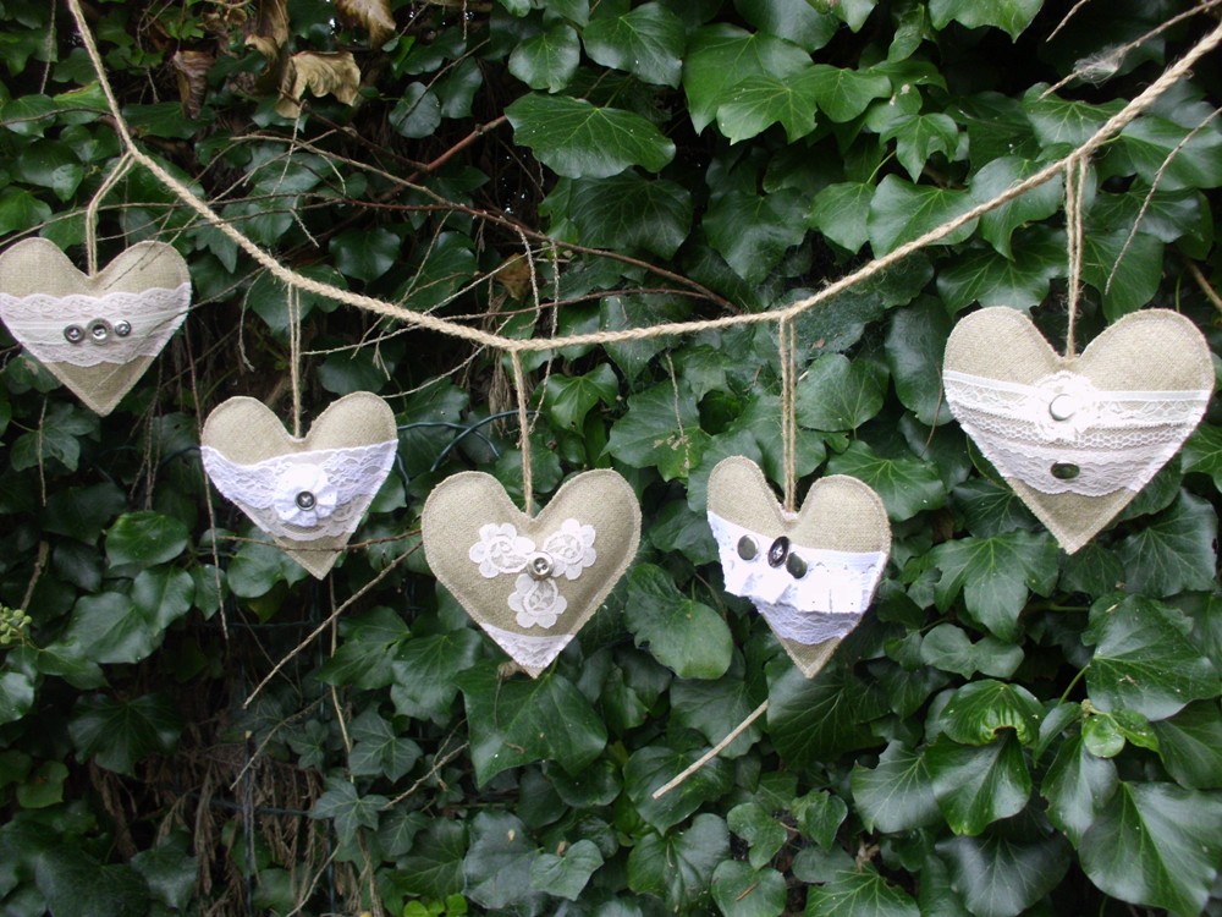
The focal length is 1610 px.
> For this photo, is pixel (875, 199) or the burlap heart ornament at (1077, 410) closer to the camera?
The burlap heart ornament at (1077, 410)
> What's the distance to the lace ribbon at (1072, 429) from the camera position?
61.9 cm
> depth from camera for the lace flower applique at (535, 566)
69.4 cm
